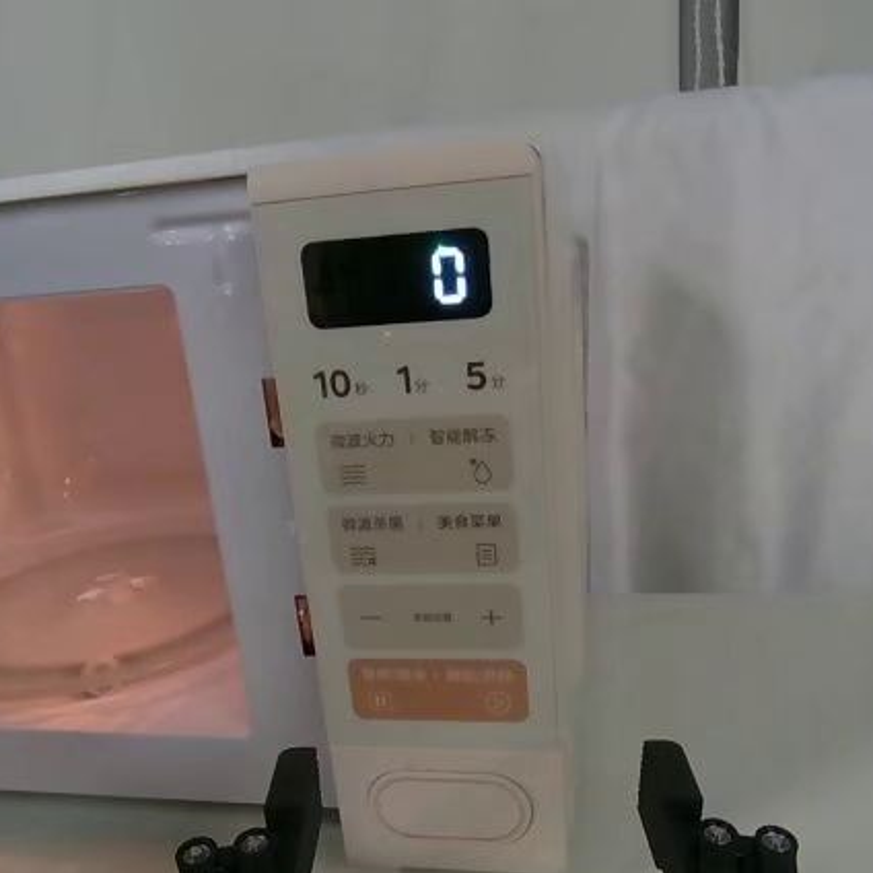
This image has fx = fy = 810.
Q1. What is the depth value of the button at pixel column 416, row 804?
(A) 122.4 centimeters (B) 58.4 centimeters (C) 27.9 centimeters (D) 13.3 centimeters
A1. (C)

Q2. The button at pixel column 416, row 804 length?
(A) 5.6 centimeters (B) 2.8 centimeters
A2. (A)

